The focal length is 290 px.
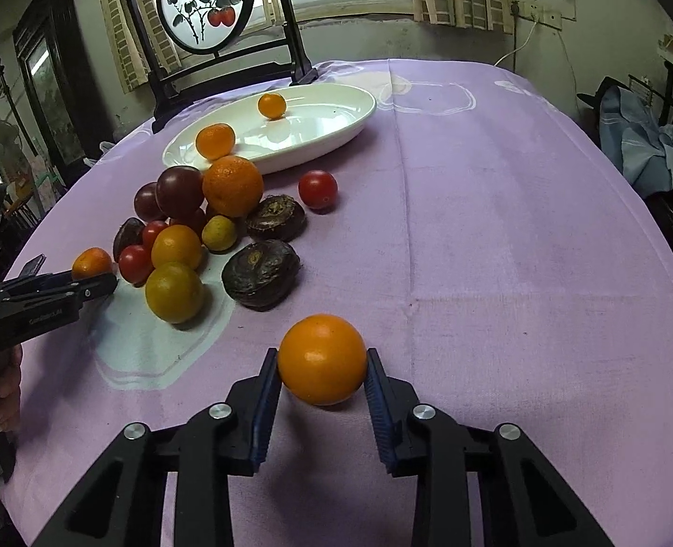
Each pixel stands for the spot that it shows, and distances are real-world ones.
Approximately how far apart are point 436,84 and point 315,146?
0.965ft

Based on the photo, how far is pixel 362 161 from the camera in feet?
0.83

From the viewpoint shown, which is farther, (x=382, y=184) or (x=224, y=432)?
(x=382, y=184)

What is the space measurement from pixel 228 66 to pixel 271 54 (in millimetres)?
206

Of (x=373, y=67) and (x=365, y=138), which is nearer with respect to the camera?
(x=365, y=138)

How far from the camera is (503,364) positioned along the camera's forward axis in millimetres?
118

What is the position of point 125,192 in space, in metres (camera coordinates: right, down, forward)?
(-0.290, -0.115, 0.317)

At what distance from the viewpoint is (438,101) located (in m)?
0.32

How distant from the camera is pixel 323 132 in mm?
296

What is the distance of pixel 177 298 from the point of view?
0.15 m

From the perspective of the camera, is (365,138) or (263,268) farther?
(365,138)

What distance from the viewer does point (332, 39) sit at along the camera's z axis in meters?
0.85

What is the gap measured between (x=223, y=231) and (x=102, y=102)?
1.80 m

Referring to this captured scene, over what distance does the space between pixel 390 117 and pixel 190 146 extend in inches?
10.00

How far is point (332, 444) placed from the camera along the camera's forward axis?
110mm

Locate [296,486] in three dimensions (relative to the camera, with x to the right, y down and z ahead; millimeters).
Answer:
(-16, 90, 99)

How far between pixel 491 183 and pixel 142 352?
283 millimetres

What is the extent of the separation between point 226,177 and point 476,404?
0.621ft

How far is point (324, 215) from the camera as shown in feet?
0.69

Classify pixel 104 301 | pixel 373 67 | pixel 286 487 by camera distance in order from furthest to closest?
1. pixel 373 67
2. pixel 104 301
3. pixel 286 487

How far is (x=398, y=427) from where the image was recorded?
0.07 m

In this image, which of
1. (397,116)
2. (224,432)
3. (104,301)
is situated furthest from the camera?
(397,116)

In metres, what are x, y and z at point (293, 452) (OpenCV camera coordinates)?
(-0.018, 0.078, 0.109)
